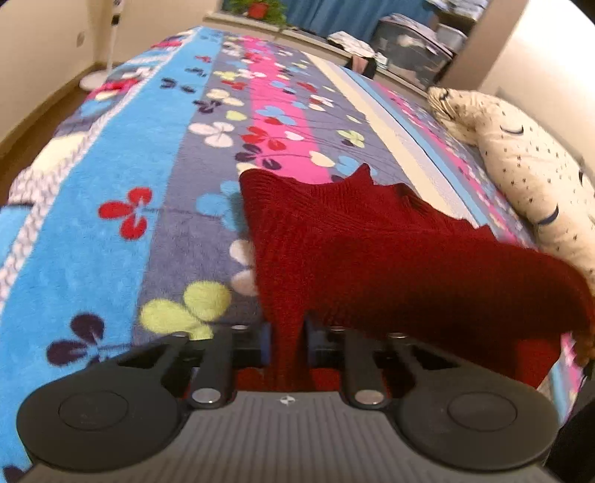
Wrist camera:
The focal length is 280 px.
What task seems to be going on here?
Handling or folding a knitted garment

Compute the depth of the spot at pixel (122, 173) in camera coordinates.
24.3 cm, roughly.

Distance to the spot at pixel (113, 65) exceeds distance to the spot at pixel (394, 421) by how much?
by 124.4 cm

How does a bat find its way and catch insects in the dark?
Many bats use echolocation, making high-pitched calls and listening for the echoes.

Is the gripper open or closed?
The gripper looks open, with a gap between its two fingers.

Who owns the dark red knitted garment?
Can't tell from the photo.

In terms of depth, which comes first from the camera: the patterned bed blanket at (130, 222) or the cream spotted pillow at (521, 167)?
The patterned bed blanket is closer to the camera.

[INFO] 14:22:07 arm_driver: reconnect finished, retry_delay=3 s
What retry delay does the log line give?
3 s

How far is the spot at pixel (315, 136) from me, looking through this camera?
Looks like 47.0 cm.

